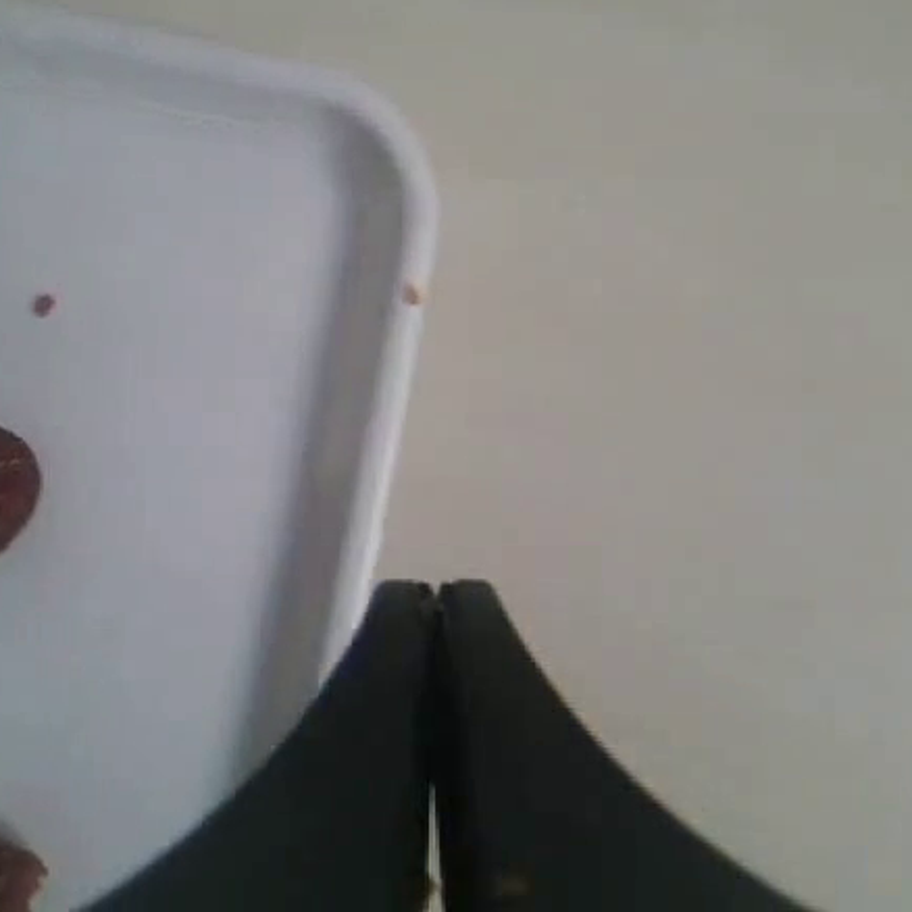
fingertip plane to the tray at (219, 213) ... 11.4 centimeters
Vertical direction from the tool axis to the tray at (219, 213) in wrist view ... up
lateral correction for the tray at (219, 213) ... left by 4.3 centimeters
